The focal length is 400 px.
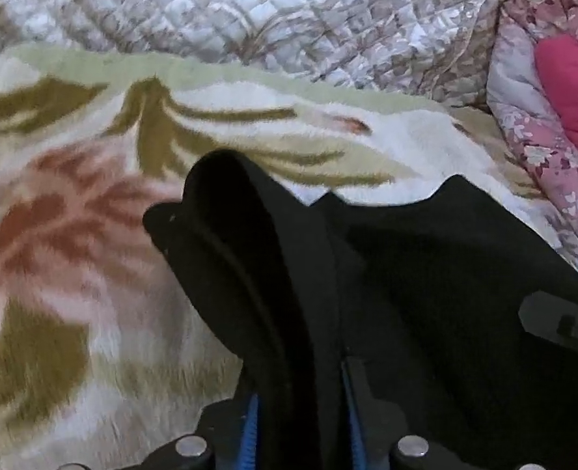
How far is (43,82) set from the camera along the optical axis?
298 millimetres

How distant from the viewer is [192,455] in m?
0.072

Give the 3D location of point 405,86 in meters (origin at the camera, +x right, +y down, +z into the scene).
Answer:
(0.172, -0.226, 0.556)

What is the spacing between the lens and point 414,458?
69 mm

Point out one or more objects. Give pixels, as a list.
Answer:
- black pants (435, 312)

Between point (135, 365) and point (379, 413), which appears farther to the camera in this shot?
point (135, 365)

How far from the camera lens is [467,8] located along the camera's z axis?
1.566 feet

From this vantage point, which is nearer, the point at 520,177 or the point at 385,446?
the point at 385,446

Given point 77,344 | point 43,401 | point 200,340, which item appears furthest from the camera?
point 200,340

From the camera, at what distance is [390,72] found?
52.9cm

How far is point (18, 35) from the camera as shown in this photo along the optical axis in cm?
33.4

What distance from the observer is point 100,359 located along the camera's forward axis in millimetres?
160

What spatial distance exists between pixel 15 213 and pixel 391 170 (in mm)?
295

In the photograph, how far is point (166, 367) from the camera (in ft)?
0.549

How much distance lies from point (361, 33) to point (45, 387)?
51.3cm

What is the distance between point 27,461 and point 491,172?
46.0cm

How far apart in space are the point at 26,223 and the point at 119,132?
0.121 m

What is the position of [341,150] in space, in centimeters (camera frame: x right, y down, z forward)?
(4.5, -7.3, 33.8)
